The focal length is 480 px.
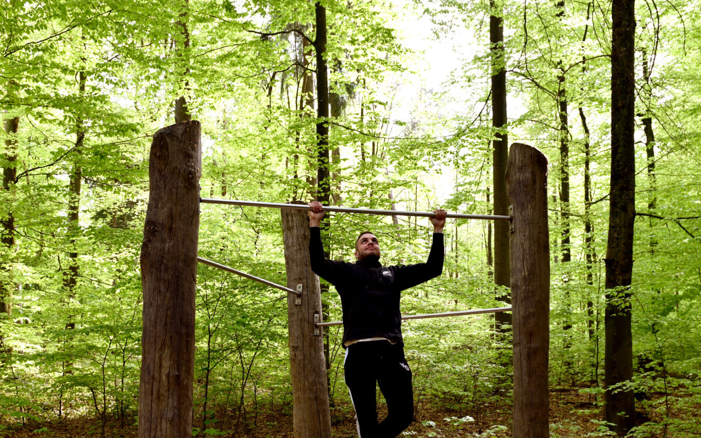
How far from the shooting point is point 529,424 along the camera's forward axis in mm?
2650

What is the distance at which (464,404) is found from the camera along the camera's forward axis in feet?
25.0

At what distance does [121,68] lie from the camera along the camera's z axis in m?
7.25

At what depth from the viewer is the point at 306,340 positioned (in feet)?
12.4

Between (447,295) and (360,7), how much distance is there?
200 inches

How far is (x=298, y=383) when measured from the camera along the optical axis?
3.77m

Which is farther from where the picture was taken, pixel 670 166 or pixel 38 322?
pixel 670 166

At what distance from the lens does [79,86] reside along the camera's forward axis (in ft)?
33.8

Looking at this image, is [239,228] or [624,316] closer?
[624,316]

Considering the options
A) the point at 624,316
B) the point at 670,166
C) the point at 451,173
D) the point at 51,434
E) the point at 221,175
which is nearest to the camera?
the point at 624,316

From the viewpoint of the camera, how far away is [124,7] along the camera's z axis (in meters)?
6.46

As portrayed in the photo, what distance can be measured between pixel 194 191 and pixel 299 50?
29.5ft

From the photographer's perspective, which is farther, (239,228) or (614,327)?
(239,228)

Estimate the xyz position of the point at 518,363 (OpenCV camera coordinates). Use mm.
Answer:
(947, 811, 2707)

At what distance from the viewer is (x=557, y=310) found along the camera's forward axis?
304 inches

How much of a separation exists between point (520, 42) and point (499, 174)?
225 centimetres

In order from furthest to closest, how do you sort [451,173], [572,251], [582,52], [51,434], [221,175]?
[451,173] → [572,251] → [221,175] → [582,52] → [51,434]

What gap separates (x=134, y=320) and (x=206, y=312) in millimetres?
1144

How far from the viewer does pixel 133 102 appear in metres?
13.2

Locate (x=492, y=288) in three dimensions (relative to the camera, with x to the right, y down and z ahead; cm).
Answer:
(230, 114, 784)

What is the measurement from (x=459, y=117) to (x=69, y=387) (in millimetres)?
7911

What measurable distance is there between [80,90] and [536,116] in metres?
10.3

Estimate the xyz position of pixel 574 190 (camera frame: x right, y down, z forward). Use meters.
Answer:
(7.39, -0.95, 15.91)
